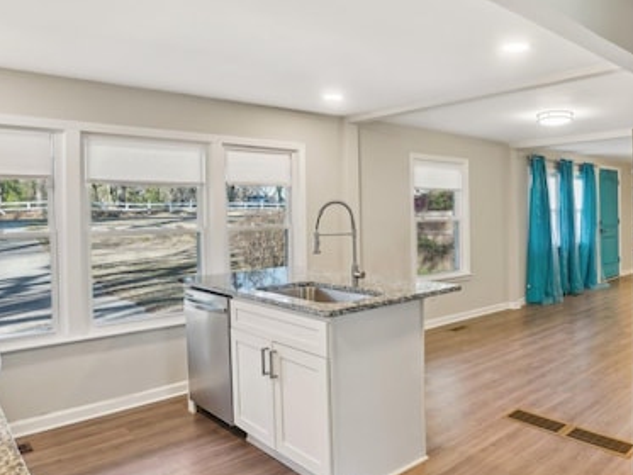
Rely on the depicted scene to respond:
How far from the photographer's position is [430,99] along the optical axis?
13.3ft

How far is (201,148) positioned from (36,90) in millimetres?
1131

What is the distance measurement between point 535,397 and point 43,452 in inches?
124

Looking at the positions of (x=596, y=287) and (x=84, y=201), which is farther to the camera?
(x=596, y=287)

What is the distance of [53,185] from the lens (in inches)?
149

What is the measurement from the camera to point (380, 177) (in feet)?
17.6

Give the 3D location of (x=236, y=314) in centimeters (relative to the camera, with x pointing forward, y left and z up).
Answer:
(318, 45, -45)

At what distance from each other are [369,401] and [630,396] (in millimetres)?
2207

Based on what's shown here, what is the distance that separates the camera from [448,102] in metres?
4.05

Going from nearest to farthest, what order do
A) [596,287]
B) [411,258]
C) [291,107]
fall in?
[291,107] < [411,258] < [596,287]

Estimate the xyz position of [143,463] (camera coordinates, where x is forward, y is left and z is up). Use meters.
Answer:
(3.10, 0.92, -1.24)

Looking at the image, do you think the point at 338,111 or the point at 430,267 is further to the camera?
the point at 430,267

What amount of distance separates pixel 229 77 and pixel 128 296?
180cm

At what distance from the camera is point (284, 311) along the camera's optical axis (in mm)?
2734

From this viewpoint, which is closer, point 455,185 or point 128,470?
point 128,470

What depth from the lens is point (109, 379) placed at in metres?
3.94

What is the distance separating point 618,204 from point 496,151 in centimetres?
383

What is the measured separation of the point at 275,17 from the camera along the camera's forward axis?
8.16ft

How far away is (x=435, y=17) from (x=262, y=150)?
8.09 ft

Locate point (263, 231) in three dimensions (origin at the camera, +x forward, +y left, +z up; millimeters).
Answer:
(4684, 437, 61)

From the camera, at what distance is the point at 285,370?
2763 millimetres

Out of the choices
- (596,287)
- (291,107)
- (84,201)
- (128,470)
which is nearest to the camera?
(128,470)

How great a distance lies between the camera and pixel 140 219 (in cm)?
413
